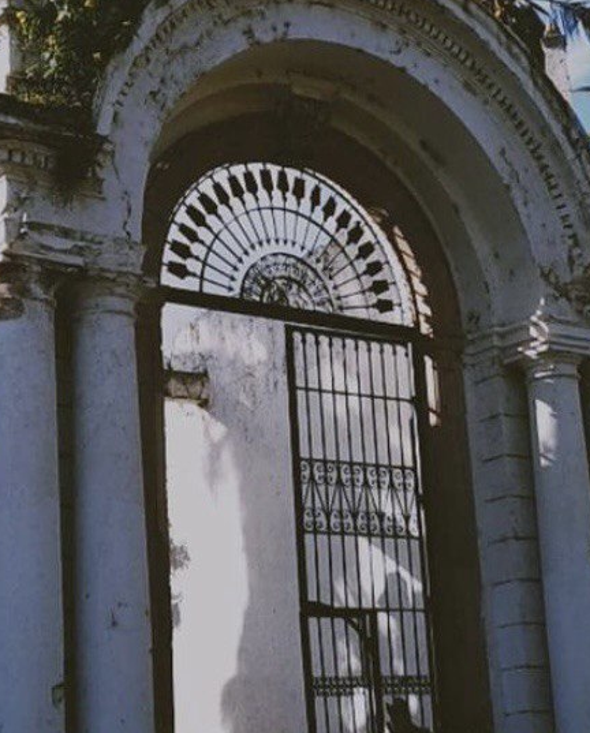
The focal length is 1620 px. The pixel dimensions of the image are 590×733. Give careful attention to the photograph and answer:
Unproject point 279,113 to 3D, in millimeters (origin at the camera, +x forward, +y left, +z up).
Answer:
(14323, 139, 2240)

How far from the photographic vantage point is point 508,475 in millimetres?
14631

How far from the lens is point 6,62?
12.1 m

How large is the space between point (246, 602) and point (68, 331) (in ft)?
22.8

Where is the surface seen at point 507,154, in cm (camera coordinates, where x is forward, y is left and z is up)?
(1476, -194, 194)

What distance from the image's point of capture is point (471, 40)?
14402 mm

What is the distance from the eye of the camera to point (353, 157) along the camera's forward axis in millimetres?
14992

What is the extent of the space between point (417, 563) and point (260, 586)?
3.16 meters

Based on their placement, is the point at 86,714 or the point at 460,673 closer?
the point at 86,714

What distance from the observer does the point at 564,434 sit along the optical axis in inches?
570

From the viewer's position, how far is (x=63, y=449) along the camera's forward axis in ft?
38.4

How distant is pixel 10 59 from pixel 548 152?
17.1 feet

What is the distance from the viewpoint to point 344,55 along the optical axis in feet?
46.2

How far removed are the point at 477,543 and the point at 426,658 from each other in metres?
1.16

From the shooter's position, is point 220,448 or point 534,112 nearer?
point 534,112

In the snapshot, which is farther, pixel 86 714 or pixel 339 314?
pixel 339 314

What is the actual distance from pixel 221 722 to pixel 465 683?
453 centimetres

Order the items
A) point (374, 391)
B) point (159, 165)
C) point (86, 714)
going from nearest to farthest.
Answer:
point (86, 714) < point (159, 165) < point (374, 391)

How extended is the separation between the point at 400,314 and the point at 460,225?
1024mm

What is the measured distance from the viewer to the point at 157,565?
12.3 m

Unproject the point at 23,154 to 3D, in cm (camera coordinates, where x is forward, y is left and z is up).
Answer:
(1150, 192, 150)

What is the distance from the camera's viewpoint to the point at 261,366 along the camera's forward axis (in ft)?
62.4

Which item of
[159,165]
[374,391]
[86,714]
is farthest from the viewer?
[374,391]
